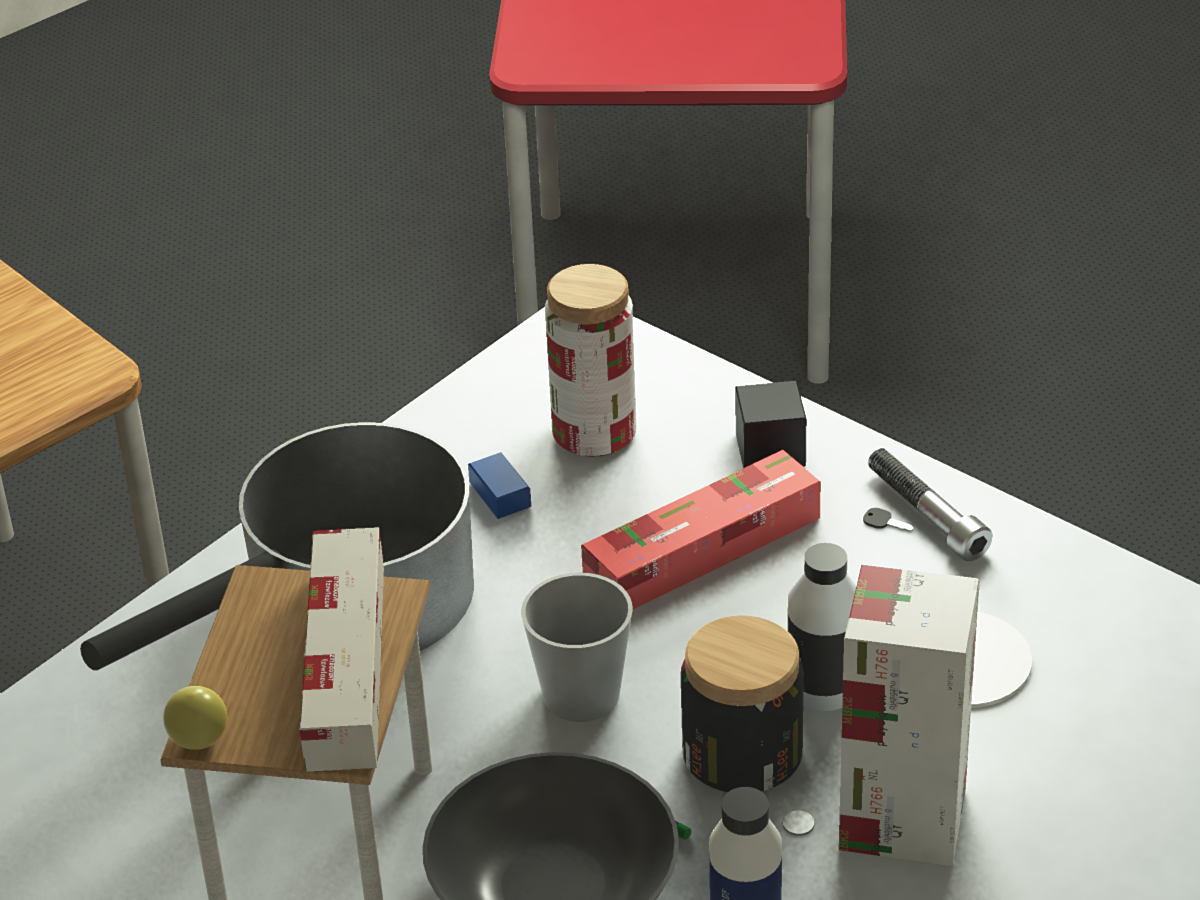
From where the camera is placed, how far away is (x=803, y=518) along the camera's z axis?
212.6cm

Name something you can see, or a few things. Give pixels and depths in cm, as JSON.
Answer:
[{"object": "coin", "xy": [798, 823], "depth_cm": 188.9}, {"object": "bottle", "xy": [821, 623], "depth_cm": 192.2}]

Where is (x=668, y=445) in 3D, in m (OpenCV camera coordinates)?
(0.055, -0.004, 2.215)

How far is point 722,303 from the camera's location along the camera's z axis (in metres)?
3.78

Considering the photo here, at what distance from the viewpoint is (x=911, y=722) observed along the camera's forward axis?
1.78 metres

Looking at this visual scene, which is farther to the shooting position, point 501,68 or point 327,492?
point 501,68

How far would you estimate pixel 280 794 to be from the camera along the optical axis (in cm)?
193.1

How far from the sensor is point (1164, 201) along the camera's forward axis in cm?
393.6

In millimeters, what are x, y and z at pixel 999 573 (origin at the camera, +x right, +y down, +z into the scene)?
(301, 93, 2082)

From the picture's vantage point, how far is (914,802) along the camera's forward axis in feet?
5.99

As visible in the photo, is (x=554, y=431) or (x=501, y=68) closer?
(x=554, y=431)

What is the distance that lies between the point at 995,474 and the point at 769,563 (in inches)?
56.28

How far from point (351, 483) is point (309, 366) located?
1595mm

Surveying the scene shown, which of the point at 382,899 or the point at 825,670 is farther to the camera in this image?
the point at 825,670

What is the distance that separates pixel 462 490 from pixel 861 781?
411 mm

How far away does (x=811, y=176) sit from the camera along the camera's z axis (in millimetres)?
3442

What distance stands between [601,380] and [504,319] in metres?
1.63

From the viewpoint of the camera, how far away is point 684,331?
3.74 m
